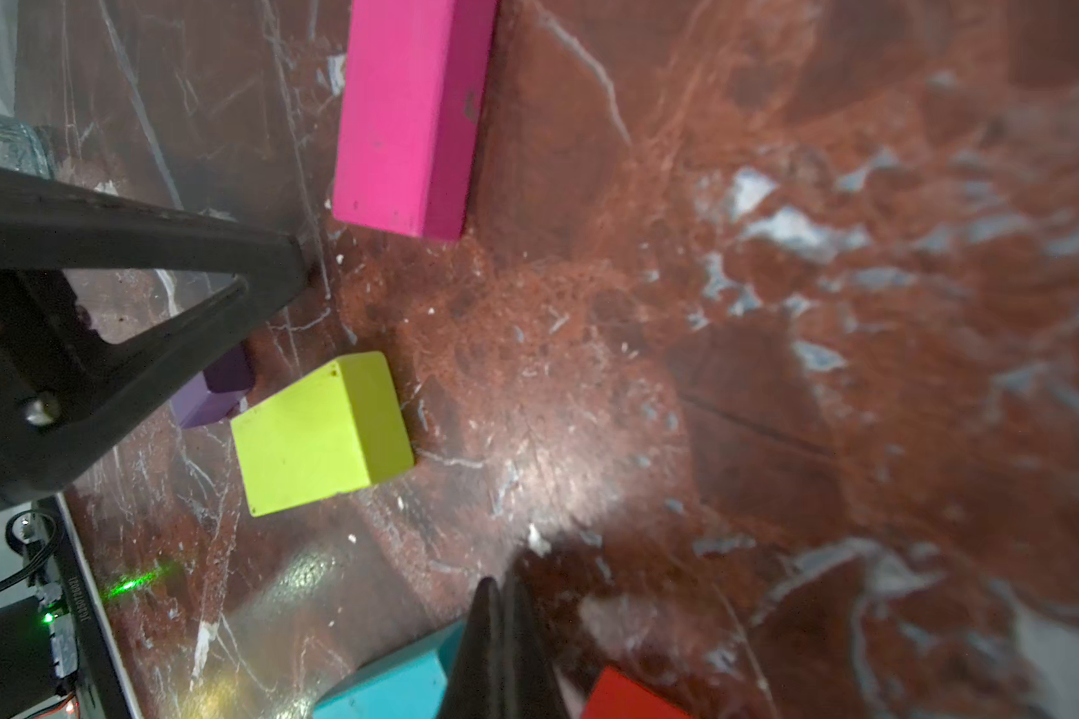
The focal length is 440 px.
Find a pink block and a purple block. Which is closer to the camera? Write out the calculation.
Pink block: pixel (424, 0), depth ≈ 8.2 cm
Purple block: pixel (208, 396), depth ≈ 14.5 cm
Depths: 8.2 < 14.5
Closer: pink block
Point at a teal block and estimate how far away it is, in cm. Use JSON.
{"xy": [390, 696], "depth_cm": 10.1}
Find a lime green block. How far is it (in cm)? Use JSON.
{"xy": [321, 438], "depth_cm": 10.8}
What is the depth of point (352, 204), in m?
0.096
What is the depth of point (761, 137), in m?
0.066
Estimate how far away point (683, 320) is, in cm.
7.4
